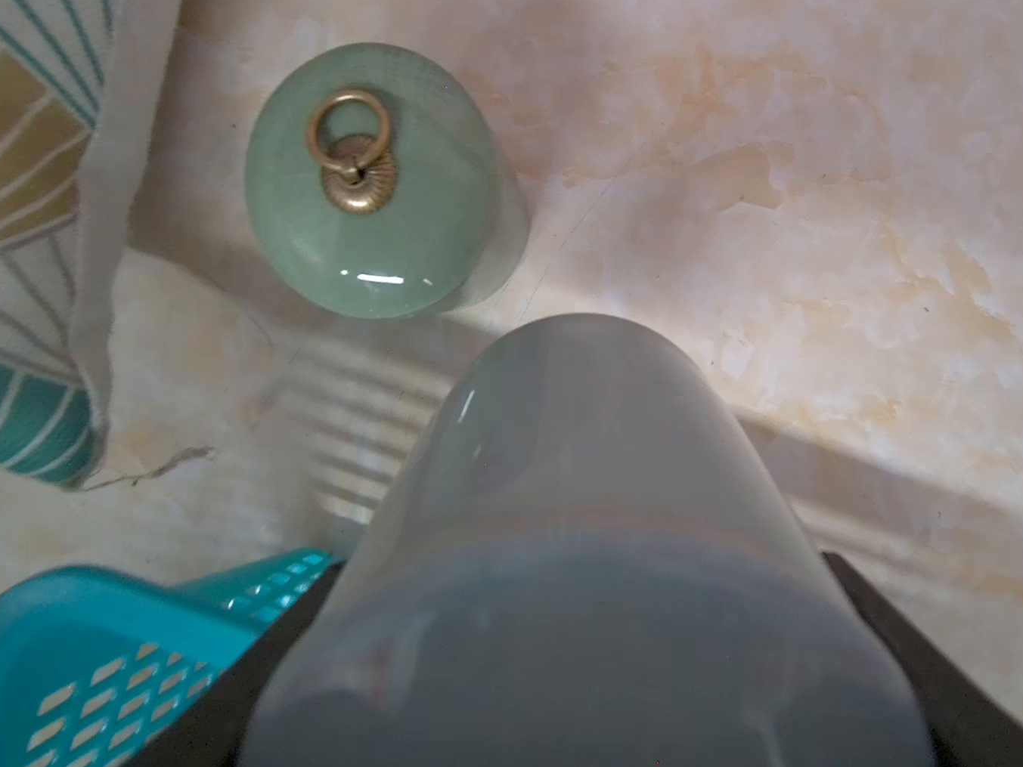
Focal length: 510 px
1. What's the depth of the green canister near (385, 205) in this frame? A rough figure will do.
Maybe 15 centimeters.
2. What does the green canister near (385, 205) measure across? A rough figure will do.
Around 8 centimeters, I'd say.
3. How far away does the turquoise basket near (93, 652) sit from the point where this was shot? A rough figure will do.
Somewhere near 17 centimeters.
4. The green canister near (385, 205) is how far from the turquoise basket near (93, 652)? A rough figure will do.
Around 17 centimeters.
